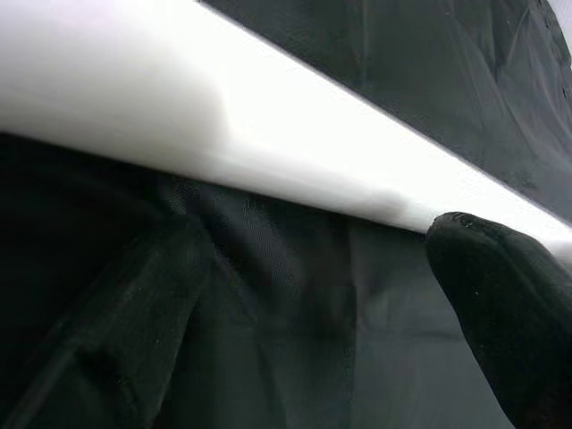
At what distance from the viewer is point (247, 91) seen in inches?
3.03

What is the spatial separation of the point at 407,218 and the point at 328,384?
6.3 centimetres

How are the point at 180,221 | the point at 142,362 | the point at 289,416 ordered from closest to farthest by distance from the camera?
1. the point at 142,362
2. the point at 180,221
3. the point at 289,416

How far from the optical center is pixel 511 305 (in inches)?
2.63

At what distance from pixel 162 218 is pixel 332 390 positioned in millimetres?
81

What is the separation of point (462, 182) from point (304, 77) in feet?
0.252

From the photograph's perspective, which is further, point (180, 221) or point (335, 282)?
point (335, 282)

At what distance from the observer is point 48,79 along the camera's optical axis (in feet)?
0.200

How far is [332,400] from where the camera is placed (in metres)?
0.123

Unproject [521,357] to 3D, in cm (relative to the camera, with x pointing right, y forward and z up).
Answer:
(4.1, 6.4, -2.6)

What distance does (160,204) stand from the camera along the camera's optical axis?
0.095 metres

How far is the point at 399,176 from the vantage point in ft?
0.365

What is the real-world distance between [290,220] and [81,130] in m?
0.068

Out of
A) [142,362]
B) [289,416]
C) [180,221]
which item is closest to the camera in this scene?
[142,362]

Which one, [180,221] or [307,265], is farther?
[307,265]

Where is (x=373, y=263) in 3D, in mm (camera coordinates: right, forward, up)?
(31, 138, -19)

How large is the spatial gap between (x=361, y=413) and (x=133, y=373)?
0.313 ft

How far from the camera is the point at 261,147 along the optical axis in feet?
0.281

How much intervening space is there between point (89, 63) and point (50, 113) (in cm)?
1.2

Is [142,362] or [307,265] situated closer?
[142,362]

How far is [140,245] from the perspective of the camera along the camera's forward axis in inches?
2.88

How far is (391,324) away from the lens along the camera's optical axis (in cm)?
14.1

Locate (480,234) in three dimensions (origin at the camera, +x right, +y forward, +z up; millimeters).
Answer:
(39, 75, -5)
